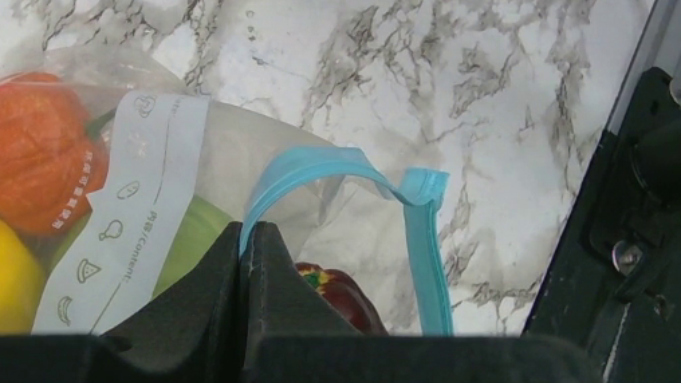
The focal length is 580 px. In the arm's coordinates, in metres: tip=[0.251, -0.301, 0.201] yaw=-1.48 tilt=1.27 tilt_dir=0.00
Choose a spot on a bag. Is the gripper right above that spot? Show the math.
Bag: pixel (67, 201)
Going straight down, the gripper lands at: (160, 320)
Offset right in the image ≈ -0.051 m
Offset up in the image ≈ 0.038 m
Image right, in the arm's axes = (cos(yaw), sin(yaw)) = (cos(-1.48), sin(-1.48)) = (0.091, -0.996)
Image up, in the arm's axes = (-sin(yaw), cos(yaw)) = (0.996, 0.091)
Move = offset right × image right + offset up × image up = -0.051 × (0.091, -0.996) + 0.038 × (0.996, 0.091) = (0.033, 0.054) m
Goal = tip + move = (0.251, -0.301) + (0.033, 0.054) = (0.284, -0.247) m
Length of the move = √(0.033² + 0.054²) = 0.063 m
Lined up (within 0.02 m)? 0.063 ≥ 0.02, so no
